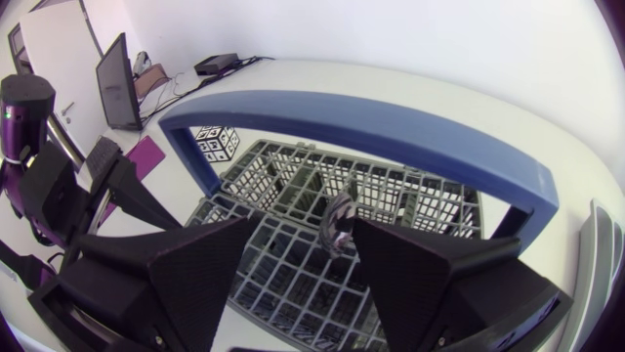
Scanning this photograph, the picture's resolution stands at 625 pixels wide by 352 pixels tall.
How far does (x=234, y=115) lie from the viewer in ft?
0.277

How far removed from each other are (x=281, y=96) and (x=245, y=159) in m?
0.148

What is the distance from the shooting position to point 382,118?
61mm

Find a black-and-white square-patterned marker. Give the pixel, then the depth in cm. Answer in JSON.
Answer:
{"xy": [217, 142], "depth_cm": 38.2}

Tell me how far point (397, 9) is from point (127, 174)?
618 mm

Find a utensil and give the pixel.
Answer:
[338, 224]

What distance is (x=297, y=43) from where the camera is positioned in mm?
695

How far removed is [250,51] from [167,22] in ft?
2.865

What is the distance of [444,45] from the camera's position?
408mm

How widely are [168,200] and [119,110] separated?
696 mm

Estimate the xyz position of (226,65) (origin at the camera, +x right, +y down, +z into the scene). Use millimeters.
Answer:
(-329, -424, 837)

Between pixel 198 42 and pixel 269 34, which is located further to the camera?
pixel 198 42

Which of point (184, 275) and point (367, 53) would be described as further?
point (367, 53)

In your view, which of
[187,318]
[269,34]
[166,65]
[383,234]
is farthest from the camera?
[166,65]

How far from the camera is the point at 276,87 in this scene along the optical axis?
0.599 m

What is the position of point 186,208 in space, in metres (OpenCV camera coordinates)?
(-0.208, 0.078, 0.349)

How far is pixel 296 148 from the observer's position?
20.8 centimetres

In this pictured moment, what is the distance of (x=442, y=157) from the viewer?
0.051 m

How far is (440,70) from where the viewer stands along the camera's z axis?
1.519 feet
